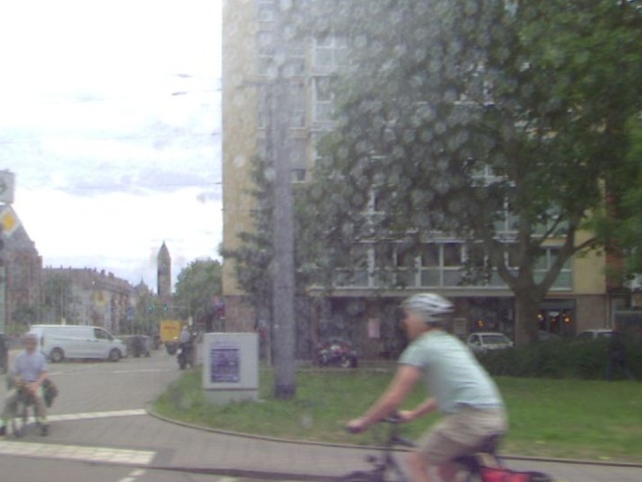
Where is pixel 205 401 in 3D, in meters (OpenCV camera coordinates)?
(-2.36, 3.11, 17.39)

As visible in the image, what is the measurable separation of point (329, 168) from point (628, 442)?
89.5ft

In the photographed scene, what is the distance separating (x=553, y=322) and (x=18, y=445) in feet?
141

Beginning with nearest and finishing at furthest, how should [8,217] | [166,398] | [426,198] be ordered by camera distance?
[8,217], [166,398], [426,198]

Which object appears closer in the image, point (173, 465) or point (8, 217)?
point (173, 465)

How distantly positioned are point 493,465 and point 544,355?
26109 mm

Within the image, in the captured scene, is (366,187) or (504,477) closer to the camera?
(504,477)

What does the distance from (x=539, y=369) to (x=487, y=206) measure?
728 centimetres

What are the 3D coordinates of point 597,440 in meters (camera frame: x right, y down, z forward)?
(3.87, 2.70, 12.29)

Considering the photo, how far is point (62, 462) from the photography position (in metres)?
11.6

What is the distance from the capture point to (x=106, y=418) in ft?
51.8

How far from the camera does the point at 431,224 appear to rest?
126 feet

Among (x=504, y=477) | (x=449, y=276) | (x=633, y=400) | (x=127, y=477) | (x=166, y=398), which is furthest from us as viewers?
(x=449, y=276)

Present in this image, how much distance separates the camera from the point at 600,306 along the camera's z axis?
154 feet

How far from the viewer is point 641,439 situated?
1232 centimetres

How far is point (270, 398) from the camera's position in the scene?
18.9 metres

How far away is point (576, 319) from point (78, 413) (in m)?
35.1

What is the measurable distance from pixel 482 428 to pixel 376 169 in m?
33.1

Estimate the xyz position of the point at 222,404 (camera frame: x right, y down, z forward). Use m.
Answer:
(-2.03, 3.19, 17.48)

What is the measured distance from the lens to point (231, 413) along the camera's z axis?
15.5 m

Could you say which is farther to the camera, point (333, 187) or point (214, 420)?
point (333, 187)

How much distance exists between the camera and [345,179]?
4088 cm

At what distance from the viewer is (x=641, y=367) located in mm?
27314
